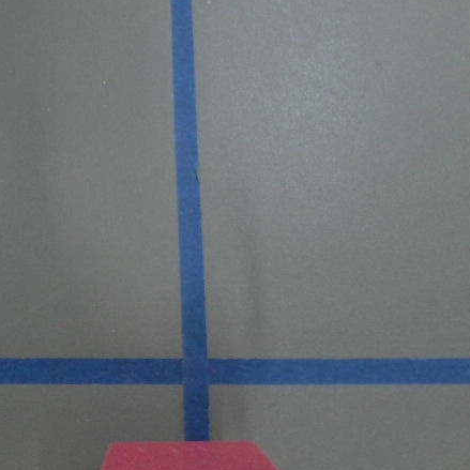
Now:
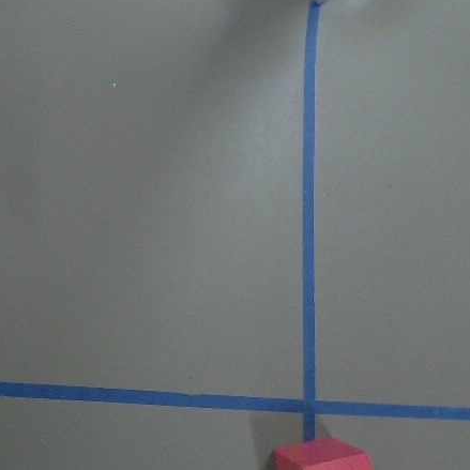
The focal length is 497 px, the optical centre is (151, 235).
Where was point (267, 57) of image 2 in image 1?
out of view
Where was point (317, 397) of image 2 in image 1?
[212, 353]
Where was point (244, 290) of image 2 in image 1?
[63, 167]
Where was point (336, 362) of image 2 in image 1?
[248, 283]
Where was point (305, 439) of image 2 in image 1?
[189, 435]
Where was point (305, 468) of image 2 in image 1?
out of view
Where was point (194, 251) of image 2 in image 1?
out of view
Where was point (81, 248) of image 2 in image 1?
out of view
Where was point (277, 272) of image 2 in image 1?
[126, 132]
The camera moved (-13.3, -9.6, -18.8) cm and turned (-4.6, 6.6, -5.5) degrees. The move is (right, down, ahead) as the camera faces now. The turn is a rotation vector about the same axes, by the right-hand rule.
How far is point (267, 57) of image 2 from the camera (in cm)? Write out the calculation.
In image 1: out of view, so can't triangulate
Estimated depth ≈ 43.2 cm
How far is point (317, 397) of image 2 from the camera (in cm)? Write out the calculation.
In image 1: (212, 353)
Lens distortion: small
With the camera's turn undone = (212, 353) rotated by (4.6, -6.6, 5.5) degrees = (145, 313)
Disparity in x = 145 - 317 = -172 px
Pixels from centre = 145 - 151 = -6 px
Depth = (focal length * move right - pixels from centre * move ahead) / disparity = (497 * (-13.3) - (-6) * (-18.8)) / (-172) = (-6610.1 - 112.8) / (-172) = -6722.9 / (-172) = 39.1 cm
